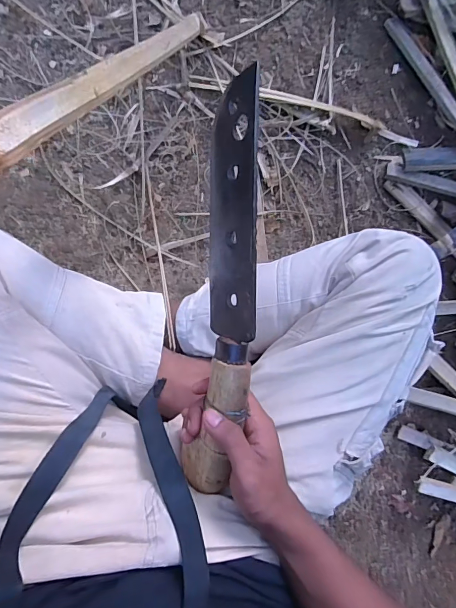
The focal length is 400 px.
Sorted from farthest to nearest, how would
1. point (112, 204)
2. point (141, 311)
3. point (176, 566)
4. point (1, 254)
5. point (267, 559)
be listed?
point (112, 204) → point (141, 311) → point (1, 254) → point (267, 559) → point (176, 566)

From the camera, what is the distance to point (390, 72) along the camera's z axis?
28.65 inches

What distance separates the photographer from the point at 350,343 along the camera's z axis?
1.430ft

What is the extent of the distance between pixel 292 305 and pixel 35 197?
426mm

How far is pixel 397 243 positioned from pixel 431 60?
491 mm

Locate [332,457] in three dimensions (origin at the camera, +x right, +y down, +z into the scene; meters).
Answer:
(0.111, 0.163, 0.422)

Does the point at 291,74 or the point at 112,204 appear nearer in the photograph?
the point at 112,204

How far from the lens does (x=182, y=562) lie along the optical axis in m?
0.313

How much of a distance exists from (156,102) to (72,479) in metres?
0.556

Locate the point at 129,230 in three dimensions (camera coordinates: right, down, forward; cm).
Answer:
(-15.5, -11.6, 63.0)

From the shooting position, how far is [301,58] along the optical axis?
0.692 metres

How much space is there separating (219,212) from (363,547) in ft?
2.219

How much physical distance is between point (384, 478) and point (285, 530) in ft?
1.515

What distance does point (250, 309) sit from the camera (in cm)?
32.3

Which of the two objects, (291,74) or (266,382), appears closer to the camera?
(266,382)

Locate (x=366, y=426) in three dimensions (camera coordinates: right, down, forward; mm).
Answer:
(151, 133, 434)

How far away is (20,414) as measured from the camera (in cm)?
37.3

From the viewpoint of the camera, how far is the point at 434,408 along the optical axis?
67.5cm

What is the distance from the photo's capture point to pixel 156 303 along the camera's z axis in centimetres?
51.7

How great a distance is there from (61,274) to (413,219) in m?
0.612

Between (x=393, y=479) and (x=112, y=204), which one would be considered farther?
(x=393, y=479)

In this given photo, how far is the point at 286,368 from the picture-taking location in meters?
0.442

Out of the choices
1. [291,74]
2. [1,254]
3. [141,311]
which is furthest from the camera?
[291,74]
